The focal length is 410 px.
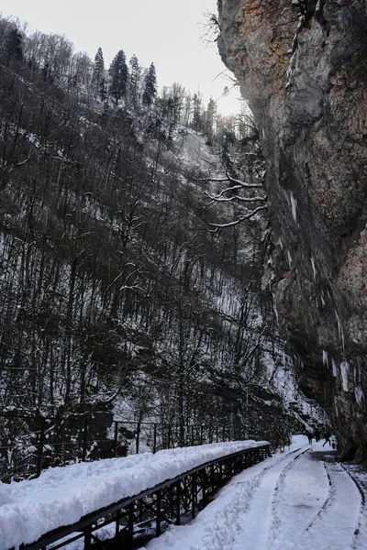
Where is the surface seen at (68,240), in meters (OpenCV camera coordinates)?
(-9.25, -2.76, 32.78)

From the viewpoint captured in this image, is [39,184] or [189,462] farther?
[39,184]

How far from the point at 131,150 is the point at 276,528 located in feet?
205

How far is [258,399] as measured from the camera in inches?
1578

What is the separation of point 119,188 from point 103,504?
155 feet

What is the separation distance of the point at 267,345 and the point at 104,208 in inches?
1040

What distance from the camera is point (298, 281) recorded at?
61.4ft

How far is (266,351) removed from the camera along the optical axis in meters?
50.5

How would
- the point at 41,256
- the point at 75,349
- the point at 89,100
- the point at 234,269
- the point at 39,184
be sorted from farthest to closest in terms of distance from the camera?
the point at 89,100
the point at 234,269
the point at 39,184
the point at 41,256
the point at 75,349

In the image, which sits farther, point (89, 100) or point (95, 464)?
point (89, 100)

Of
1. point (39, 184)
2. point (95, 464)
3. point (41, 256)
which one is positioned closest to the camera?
point (95, 464)

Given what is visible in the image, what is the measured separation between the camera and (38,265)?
1191 inches

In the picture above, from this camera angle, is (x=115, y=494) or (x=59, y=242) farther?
(x=59, y=242)

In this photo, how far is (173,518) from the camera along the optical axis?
10492mm

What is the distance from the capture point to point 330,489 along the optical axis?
487 inches

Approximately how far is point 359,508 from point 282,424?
3445 cm

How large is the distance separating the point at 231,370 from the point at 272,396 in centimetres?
689

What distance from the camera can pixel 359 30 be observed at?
10.4 metres

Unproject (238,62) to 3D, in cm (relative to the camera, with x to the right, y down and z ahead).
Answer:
(224, -873, 1677)

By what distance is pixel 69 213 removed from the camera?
37031mm

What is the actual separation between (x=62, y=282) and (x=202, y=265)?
24.4 m

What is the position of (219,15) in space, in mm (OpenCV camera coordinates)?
(1557, -11175, 17531)

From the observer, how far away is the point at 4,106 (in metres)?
38.4
